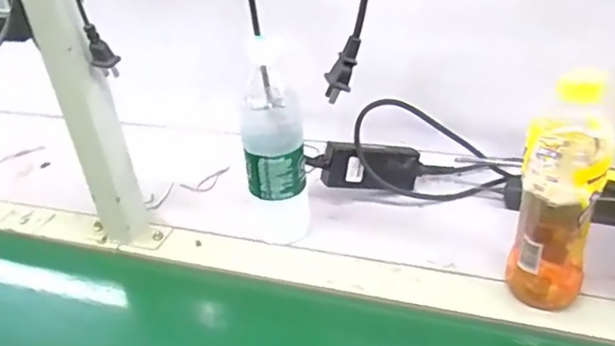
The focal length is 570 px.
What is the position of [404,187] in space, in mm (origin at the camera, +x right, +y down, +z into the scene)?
(117, 17, 686)

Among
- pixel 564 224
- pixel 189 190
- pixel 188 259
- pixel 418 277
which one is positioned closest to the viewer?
pixel 564 224

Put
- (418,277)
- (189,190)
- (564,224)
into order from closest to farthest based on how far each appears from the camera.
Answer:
(564,224) → (418,277) → (189,190)

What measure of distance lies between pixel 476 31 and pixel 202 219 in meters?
0.44

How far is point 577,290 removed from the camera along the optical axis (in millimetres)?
521

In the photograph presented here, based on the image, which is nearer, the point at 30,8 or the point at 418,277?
the point at 30,8

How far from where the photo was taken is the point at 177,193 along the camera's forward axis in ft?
2.41

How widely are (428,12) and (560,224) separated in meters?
0.38

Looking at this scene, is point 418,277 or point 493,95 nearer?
point 418,277

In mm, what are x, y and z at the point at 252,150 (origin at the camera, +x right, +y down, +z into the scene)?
(-57, -23, 585)

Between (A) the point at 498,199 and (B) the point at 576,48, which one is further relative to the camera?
(B) the point at 576,48

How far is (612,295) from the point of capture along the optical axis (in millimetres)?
529

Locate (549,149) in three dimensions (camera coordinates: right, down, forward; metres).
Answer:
(0.189, -0.018, 0.445)

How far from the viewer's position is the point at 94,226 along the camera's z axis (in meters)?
0.68

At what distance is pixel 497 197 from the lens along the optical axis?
2.192 feet

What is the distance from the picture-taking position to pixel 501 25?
76.0 centimetres

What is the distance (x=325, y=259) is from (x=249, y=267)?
8.3 cm

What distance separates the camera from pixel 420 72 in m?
0.78

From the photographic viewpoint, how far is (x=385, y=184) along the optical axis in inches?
26.80

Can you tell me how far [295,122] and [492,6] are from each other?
0.35m

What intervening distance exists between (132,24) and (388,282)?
0.50m

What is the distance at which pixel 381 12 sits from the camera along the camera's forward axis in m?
0.75

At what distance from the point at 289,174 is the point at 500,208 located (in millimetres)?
251
